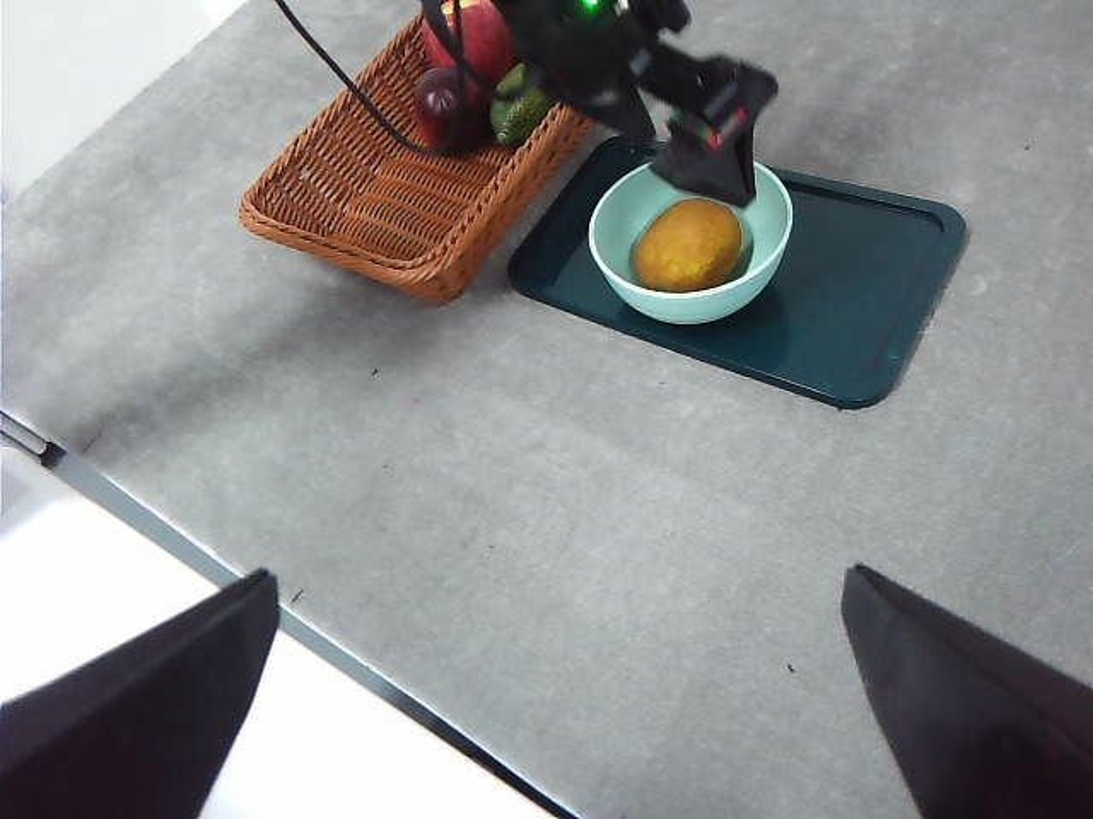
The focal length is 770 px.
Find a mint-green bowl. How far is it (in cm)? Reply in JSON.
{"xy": [639, 197], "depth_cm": 49.4}
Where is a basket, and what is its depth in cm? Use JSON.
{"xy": [412, 220], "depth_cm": 58.5}
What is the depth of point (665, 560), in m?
0.410
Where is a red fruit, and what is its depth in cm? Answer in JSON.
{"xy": [441, 115], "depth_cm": 57.1}
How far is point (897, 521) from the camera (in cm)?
39.5
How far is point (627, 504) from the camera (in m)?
0.432
